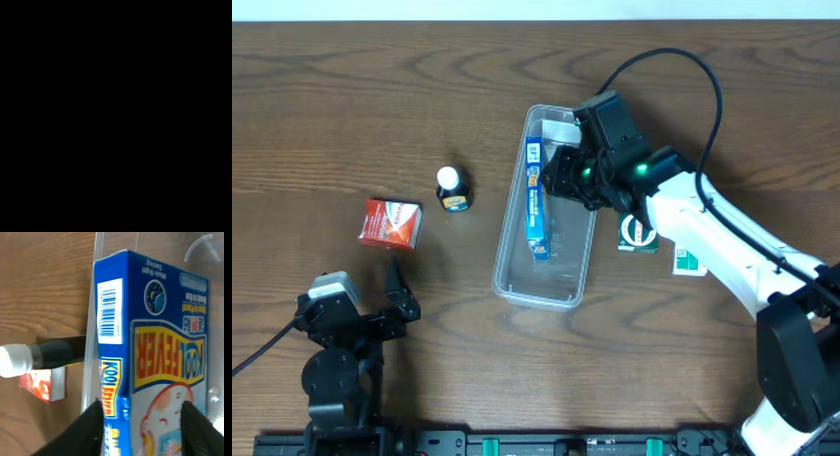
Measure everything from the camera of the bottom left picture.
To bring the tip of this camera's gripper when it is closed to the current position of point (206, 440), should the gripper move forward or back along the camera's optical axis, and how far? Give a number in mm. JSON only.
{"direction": "back", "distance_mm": 36}

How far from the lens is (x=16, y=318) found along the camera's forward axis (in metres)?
0.421

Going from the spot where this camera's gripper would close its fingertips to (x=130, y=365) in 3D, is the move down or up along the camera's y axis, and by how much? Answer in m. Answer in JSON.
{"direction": "up", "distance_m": 0.023}

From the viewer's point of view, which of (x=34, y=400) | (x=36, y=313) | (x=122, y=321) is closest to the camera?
(x=122, y=321)

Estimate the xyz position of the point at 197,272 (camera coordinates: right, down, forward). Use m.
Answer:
(0.079, -0.066, 0.177)

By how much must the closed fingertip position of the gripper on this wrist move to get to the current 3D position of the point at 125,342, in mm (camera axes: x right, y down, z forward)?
(-7, -35, 10)

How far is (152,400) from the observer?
119mm

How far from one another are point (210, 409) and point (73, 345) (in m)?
0.156

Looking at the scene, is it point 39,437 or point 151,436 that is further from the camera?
point 39,437

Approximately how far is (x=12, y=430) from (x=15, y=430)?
0.63 inches

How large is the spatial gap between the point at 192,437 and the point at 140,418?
4.5cm

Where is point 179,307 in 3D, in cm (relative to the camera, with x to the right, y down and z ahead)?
(4.6, -2.5, 13.3)

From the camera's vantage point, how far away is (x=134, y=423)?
11.0cm

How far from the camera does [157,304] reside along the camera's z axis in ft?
0.386

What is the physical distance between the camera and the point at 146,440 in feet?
0.382

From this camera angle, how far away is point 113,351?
10.9 centimetres

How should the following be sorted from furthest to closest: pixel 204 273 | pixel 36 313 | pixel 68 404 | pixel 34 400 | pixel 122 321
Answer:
pixel 34 400 > pixel 36 313 > pixel 68 404 > pixel 204 273 > pixel 122 321

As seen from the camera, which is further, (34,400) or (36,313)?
(34,400)

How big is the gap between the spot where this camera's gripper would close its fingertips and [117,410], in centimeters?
1.9

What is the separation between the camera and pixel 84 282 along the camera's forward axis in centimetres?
28.2

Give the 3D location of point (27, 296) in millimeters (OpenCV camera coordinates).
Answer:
(-150, -86, 387)

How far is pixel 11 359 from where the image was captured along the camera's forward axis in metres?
0.191

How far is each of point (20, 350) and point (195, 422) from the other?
0.568 feet

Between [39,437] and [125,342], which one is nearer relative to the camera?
[125,342]

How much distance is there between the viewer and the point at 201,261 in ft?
0.570

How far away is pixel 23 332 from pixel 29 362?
0.229 metres

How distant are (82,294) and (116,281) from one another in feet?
0.624
